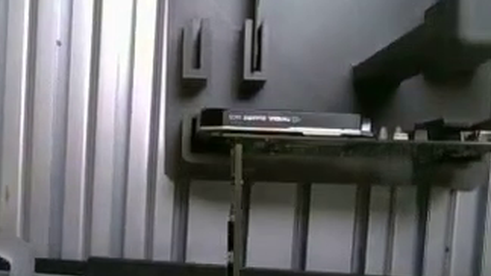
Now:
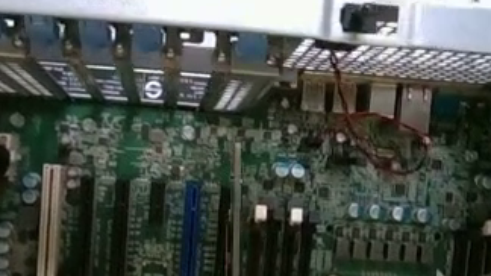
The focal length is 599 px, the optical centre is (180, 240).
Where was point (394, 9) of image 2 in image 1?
out of view
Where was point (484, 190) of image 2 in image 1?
out of view
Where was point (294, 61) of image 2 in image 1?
out of view
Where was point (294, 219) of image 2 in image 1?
out of view
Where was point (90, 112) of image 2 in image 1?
out of view
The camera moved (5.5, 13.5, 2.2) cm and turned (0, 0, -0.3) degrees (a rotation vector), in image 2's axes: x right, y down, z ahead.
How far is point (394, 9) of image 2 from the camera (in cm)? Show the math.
In image 1: out of view, so can't triangulate
Depth ≈ 20.4 cm
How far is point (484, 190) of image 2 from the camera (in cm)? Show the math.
In image 1: out of view, so can't triangulate
Depth ≈ 36.1 cm
